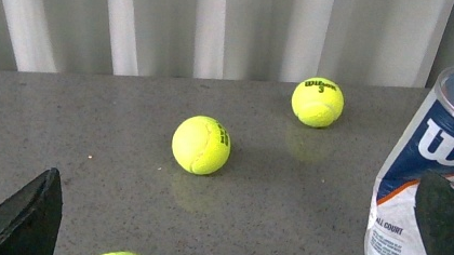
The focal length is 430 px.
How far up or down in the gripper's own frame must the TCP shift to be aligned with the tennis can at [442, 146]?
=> Down 104 mm
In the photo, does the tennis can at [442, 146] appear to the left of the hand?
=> No
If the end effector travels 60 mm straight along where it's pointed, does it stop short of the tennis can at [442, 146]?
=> Yes
